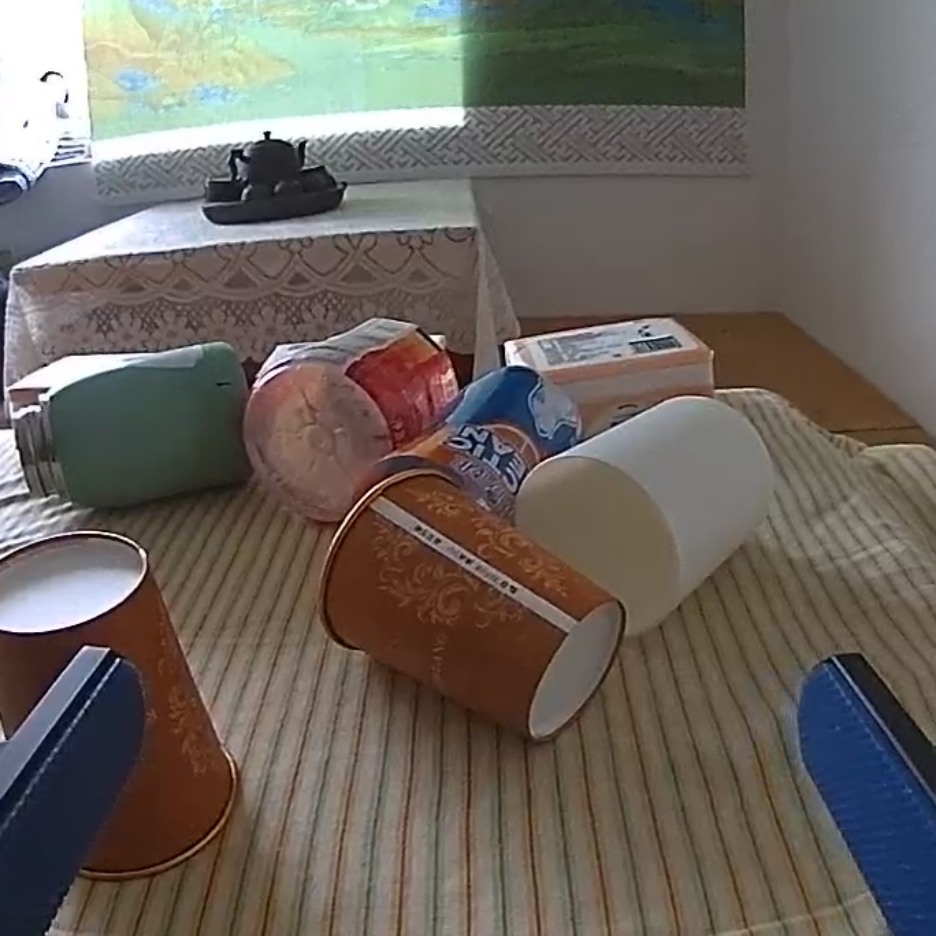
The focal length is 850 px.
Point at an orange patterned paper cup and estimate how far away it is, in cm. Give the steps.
Position in the image: (430, 585)
Endpoints: (428, 684), (510, 526)
Size in the image = √((510 - 428)² + (684 - 526)²) = 178 px
Physical size ≈ 5.8 cm
Depth = focal length × physical size / size in the image = 850 × 5.8 / 178 = 27.7 cm
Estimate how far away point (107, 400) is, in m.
0.405
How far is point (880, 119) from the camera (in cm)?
130.9
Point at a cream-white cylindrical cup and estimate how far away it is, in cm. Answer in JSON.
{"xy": [665, 493], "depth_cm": 29.3}
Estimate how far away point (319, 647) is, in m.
0.319
